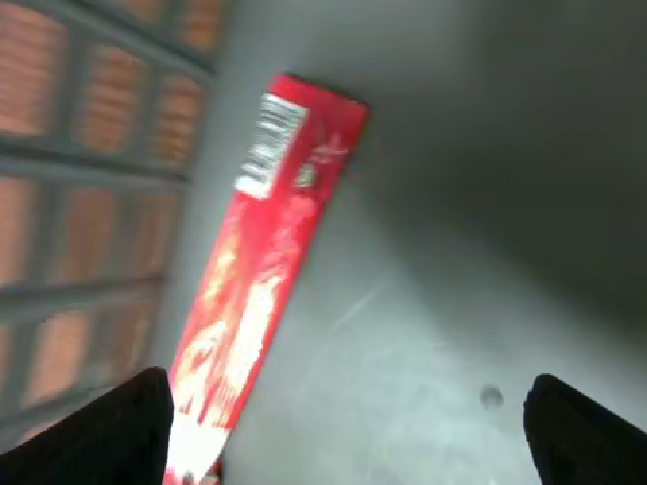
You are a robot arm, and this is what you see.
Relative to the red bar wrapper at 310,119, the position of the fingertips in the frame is lower.
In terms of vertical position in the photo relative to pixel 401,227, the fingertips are further down.
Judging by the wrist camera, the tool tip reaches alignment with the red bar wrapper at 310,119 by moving up.
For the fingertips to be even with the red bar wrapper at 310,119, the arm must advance 7.3 centimetres.
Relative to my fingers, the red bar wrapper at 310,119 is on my left.
